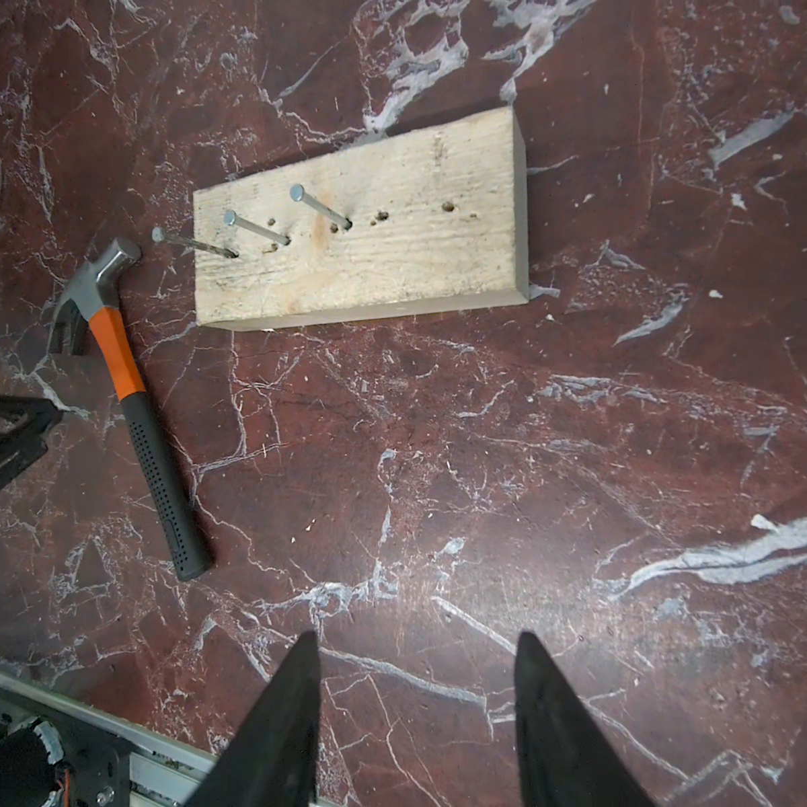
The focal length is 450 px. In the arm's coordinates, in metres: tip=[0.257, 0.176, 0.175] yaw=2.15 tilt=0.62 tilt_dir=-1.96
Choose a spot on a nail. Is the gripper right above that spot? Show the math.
Nail: pixel (234, 220)
Going straight down, the gripper lands at: (531, 509)
Gap right in the image: about -0.151 m
Gap up in the image: about 0.146 m
Image right, in the arm's axes = (cos(yaw), sin(yaw)) = (cos(2.15), sin(2.15)) = (-0.547, 0.837)
Image up, in the arm's axes = (-sin(yaw), cos(yaw)) = (-0.837, -0.547)
Move = gap right * image right + gap up * image up = -0.151 * (-0.547, 0.837) + 0.146 * (-0.837, -0.547) = (-0.040, -0.206) m
Target = tip + move = (0.257, 0.176) + (-0.040, -0.206) = (0.217, -0.030) m
Length of the move = sqrt((-0.040)^2 + (-0.206)^2) = 0.210 m
Lined up (within 0.02 m)? 0.210 >= 0.02, so no
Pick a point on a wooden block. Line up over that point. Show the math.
Wooden block: pixel (432, 259)
Going straight down, the gripper lands at: (531, 509)
Gap right in the image: about -0.042 m
Gap up in the image: about 0.120 m
Image right, in the arm's axes = (cos(yaw), sin(yaw)) = (cos(2.15), sin(2.15)) = (-0.547, 0.837)
Image up, in the arm's axes = (-sin(yaw), cos(yaw)) = (-0.837, -0.547)
Move = gap right * image right + gap up * image up = -0.042 * (-0.547, 0.837) + 0.120 * (-0.837, -0.547) = (-0.077, -0.101) m
Target = tip + move = (0.257, 0.176) + (-0.077, -0.101) = (0.180, 0.075) m
Length of the move = sqrt((-0.077)^2 + (-0.101)^2) = 0.127 m
Lined up to begin with (within 0.02 m)? 0.127 >= 0.02, so no
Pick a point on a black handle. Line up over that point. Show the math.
Black handle: pixel (189, 553)
Going straight down, the gripper lands at: (531, 509)
Gap right in the image: about -0.241 m
Gap up in the image: about -0.047 m
Image right, in the arm's axes = (cos(yaw), sin(yaw)) = (cos(2.15), sin(2.15)) = (-0.547, 0.837)
Image up, in the arm's axes = (-sin(yaw), cos(yaw)) = (-0.837, -0.547)
Move = gap right * image right + gap up * image up = -0.241 * (-0.547, 0.837) + (-0.047) * (-0.837, -0.547) = (0.171, -0.176) m
Target = tip + move = (0.257, 0.176) + (0.171, -0.176) = (0.428, 0.000) m
Length of the move = sqrt(0.171^2 + (-0.176)^2) = 0.245 m
Lined up to begin with (within 0.02 m)? 0.245 >= 0.02, so no
